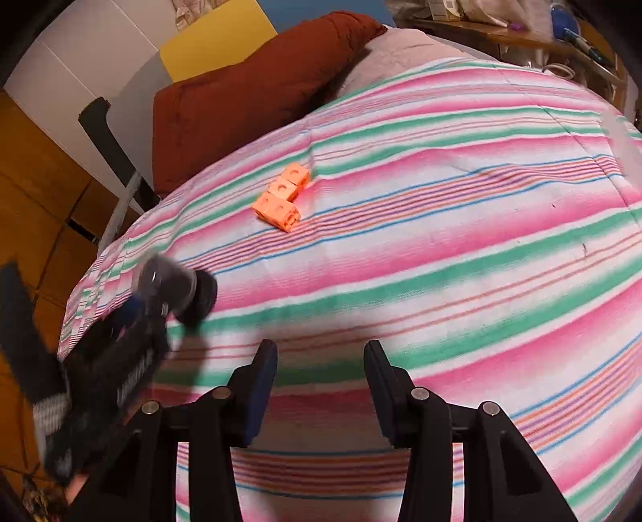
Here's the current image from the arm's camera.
So how far away from us is the spot at [224, 290] in this picture? Reply in plain English.

The distance between the lens and the spot at [224, 290] is 0.205 m.

From the spot at [141, 164], how far is the spot at [329, 153]? Reply in plain English.

The spot at [141, 164] and the spot at [329, 153] are 0.969 m apart.

How far does the camera sit from the spot at [329, 153]? Reply in plain English.

The spot at [329, 153] is at a depth of 0.233 m.

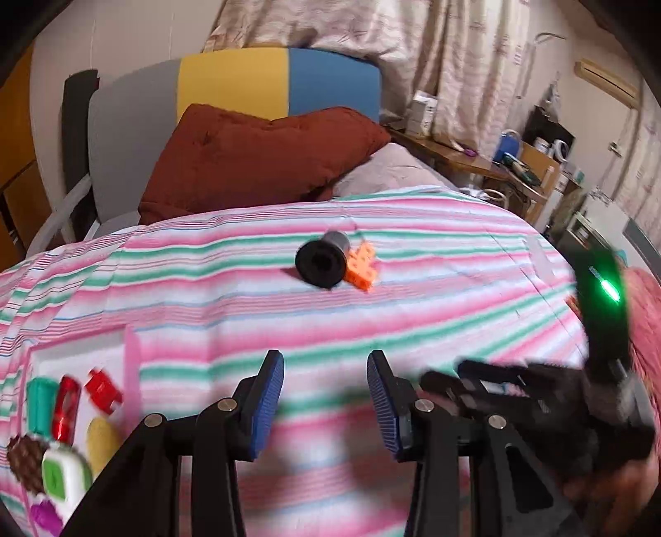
So how far away from us is the spot at [500, 133] in this picture? Reply in plain English.

The distance between the lens and the spot at [500, 133] is 1.165 m.

From the spot at [514, 198], how far is the spot at [358, 348]? Reply in plain English.

The spot at [514, 198] and the spot at [358, 348] are 2.069 m apart.

How far does the camera sit from the spot at [358, 348]? Reply in plain English.

The spot at [358, 348] is at a depth of 0.242 m.

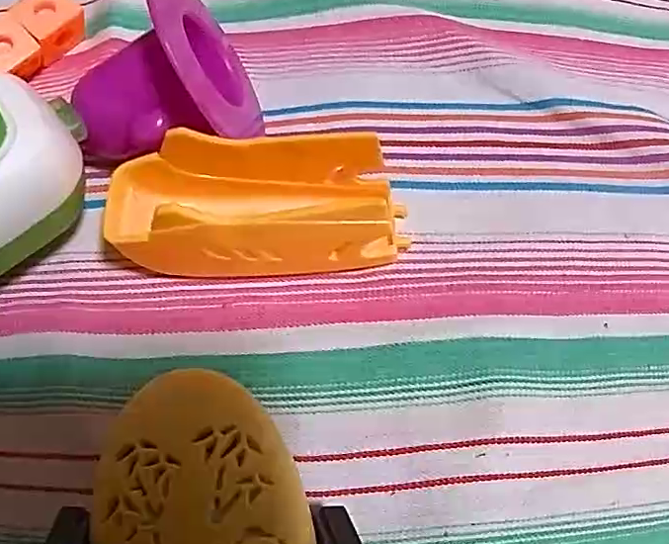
So how far away from us is the spot at [370, 387] in this picture? Reply in plain English.

The distance between the lens and the spot at [370, 387] is 0.135 m.

From the spot at [635, 44], how far is the spot at [202, 247]? Reply in plain English.

The spot at [635, 44] and the spot at [202, 247] are 0.185 m apart.

How far does the camera sit from the spot at [475, 421]? Reply in plain English.

The spot at [475, 421] is at a depth of 0.132 m.

